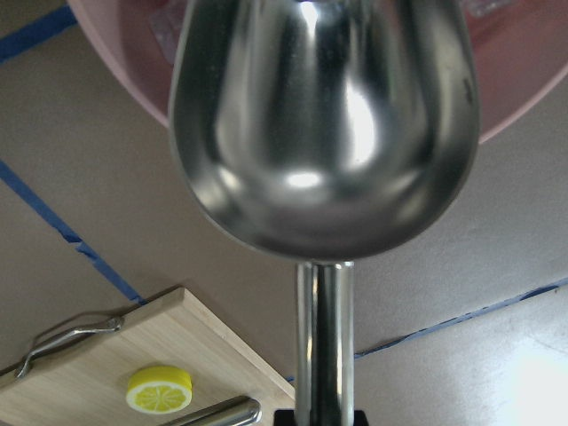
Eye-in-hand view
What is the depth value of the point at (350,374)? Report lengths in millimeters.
The camera is 104 mm from the point at (350,374).
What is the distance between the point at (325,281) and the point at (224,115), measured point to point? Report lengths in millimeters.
Approximately 62 mm.
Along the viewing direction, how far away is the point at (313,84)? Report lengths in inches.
Looks like 5.0 in.
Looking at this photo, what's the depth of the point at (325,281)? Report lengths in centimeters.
Around 10.1 cm.
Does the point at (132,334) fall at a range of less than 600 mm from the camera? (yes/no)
Yes.
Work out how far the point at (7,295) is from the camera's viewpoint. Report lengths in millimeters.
It's about 323 mm away.
